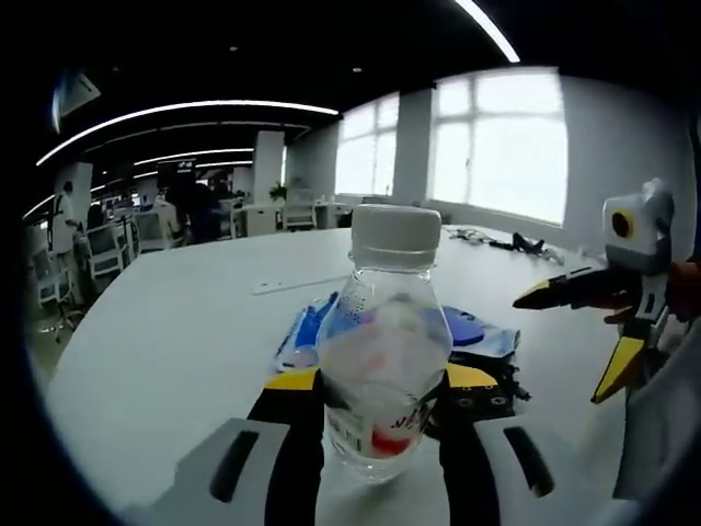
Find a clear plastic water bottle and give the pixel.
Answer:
[383, 329]

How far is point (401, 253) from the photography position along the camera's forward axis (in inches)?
2.98

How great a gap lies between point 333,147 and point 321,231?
4.245 m

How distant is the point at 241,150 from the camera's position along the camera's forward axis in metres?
4.851

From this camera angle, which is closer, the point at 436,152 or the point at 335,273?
the point at 335,273

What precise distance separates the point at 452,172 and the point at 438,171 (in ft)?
0.738

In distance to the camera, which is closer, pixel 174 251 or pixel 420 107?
pixel 174 251

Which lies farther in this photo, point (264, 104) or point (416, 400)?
point (264, 104)

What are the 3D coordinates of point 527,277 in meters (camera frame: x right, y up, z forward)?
(0.457, -0.020, 0.583)

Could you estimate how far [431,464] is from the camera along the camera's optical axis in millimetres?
130

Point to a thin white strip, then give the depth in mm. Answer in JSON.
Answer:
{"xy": [287, 286], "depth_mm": 438}

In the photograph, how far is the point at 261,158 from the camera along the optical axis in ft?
15.374

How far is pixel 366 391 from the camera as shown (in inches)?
3.01

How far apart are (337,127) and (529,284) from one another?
4950 millimetres

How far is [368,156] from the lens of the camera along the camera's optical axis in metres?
3.681

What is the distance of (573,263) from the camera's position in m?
0.858

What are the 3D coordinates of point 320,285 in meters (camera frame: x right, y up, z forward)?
(-0.107, -0.029, 0.458)

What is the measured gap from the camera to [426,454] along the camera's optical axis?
140 mm

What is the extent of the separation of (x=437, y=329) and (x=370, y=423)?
0.157 ft

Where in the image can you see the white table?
(164, 329)
